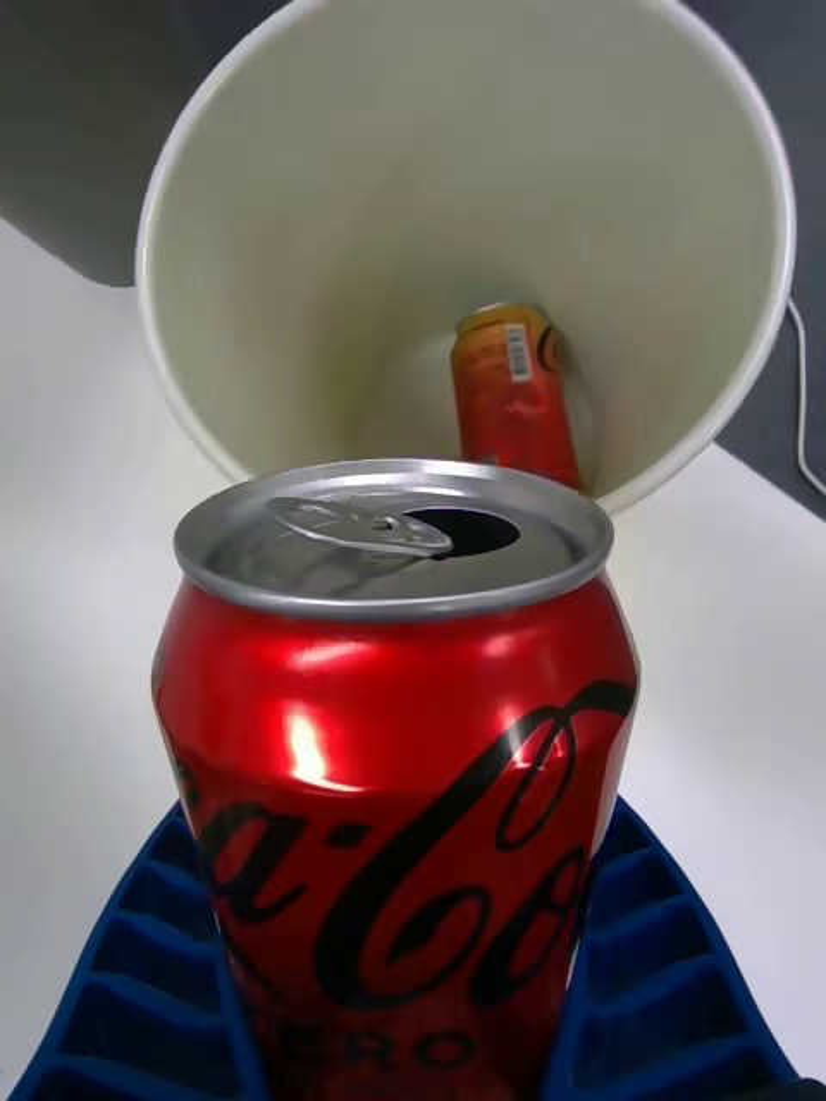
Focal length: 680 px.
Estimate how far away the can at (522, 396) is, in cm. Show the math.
Actual size ≈ 5.8 cm
Endpoints: (457, 403), (561, 393)
Size in the image = sqrt((561 - 457)^2 + (403 - 393)^2) = 104 px
Distance from the camera = focal length * actual size / size in the image = 680 * 5.8 / 104 = 37.9 cm
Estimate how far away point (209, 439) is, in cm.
21.4
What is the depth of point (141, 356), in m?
0.49
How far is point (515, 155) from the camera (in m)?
0.30
